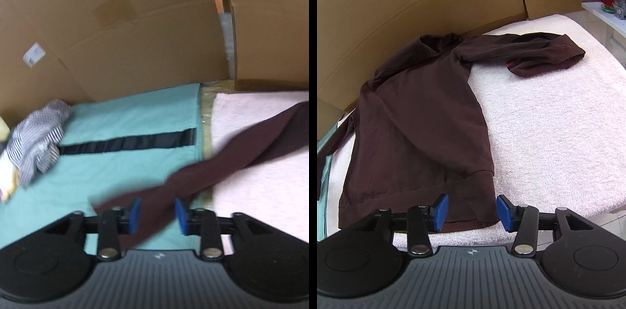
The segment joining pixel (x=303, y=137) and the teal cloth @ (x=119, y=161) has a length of 31.4 centimetres.
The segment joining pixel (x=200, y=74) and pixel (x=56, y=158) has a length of 37.4 centimetres.
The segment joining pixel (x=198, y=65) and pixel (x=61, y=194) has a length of 37.6 centimetres.
